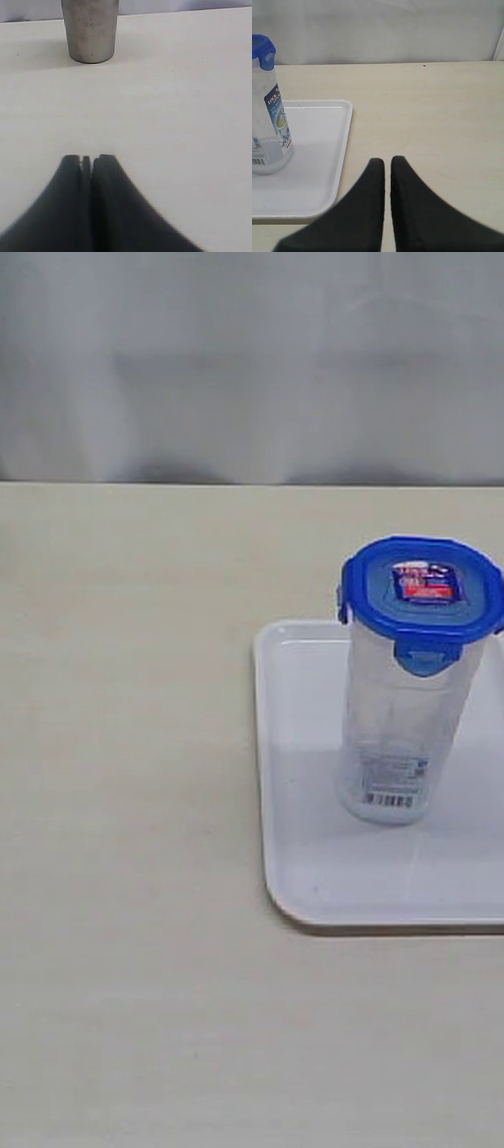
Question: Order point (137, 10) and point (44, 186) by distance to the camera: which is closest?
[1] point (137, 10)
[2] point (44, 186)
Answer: [2] point (44, 186)

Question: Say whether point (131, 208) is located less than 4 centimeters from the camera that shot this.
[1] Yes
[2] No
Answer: [2] No

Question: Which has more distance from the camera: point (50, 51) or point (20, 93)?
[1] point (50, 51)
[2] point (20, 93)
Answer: [1] point (50, 51)

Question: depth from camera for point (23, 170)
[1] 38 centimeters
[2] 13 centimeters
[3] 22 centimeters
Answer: [1] 38 centimeters

